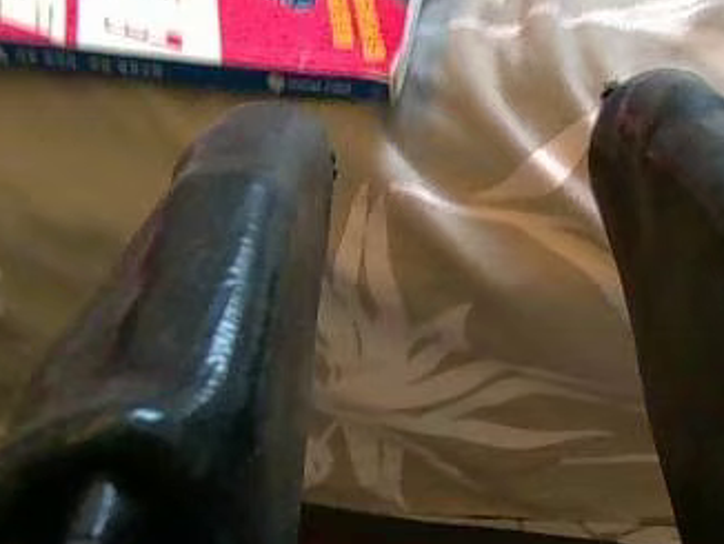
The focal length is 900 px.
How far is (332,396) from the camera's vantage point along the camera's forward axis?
1.104 feet

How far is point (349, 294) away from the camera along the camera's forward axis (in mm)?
289

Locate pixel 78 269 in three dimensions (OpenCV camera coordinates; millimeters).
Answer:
(-95, -1, 308)

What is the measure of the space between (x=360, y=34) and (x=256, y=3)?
0.117 feet

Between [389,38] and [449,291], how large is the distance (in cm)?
8.0

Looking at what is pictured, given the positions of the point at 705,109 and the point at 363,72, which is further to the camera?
the point at 363,72

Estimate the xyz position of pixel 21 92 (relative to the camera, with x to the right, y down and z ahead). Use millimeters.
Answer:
(-108, -57, 290)

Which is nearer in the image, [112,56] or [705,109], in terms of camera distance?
[705,109]

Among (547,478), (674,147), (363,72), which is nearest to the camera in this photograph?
(674,147)

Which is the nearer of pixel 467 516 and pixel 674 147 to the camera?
pixel 674 147

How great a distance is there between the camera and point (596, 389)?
0.30 m

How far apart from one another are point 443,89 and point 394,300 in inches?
2.73

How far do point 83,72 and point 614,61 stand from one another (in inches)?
6.55

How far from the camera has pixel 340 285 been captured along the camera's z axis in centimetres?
28.7

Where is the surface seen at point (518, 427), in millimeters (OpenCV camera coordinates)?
(59, 59, 331)

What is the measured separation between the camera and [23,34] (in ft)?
0.91

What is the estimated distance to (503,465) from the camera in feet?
1.16

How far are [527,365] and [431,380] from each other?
36 millimetres

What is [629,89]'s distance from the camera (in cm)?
9.0

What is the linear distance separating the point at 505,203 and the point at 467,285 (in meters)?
0.03

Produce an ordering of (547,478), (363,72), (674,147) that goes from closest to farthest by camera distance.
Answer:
(674,147) < (363,72) < (547,478)

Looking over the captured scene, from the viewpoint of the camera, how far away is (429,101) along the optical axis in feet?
0.90

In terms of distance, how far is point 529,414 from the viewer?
323 mm
